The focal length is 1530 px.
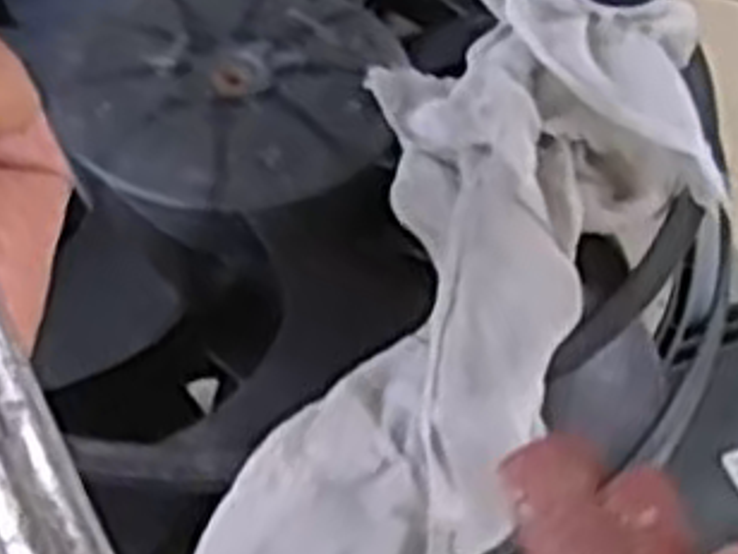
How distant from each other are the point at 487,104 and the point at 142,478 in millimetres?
179

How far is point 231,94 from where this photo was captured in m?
0.618

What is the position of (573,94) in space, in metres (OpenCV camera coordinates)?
(0.078, -0.069, 0.579)

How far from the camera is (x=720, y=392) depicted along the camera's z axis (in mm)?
711

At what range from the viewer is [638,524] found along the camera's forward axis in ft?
0.668

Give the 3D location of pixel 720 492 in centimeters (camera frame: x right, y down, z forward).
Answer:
(15.9, 9.8, 68.4)

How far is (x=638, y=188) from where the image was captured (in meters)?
0.581

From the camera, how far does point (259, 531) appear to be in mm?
511

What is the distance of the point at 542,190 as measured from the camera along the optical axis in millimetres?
552

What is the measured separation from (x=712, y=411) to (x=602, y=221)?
168 mm

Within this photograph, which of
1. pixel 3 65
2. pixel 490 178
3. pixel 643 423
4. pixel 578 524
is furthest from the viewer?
pixel 643 423

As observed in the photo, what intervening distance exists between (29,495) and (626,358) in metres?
0.434

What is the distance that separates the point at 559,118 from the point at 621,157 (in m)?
0.028

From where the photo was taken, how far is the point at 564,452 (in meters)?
0.209

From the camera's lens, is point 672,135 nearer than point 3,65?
No

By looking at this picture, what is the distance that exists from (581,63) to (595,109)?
0.018 metres

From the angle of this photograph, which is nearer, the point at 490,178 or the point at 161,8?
the point at 490,178

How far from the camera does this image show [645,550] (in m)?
0.202

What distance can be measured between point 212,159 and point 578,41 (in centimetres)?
14.8

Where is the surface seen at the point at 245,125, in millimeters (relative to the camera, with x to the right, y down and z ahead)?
(-48, -59, 605)

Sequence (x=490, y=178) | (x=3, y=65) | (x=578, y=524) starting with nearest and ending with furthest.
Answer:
(x=578, y=524)
(x=3, y=65)
(x=490, y=178)

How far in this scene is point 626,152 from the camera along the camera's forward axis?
58.0 cm

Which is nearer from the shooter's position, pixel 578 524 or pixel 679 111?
pixel 578 524
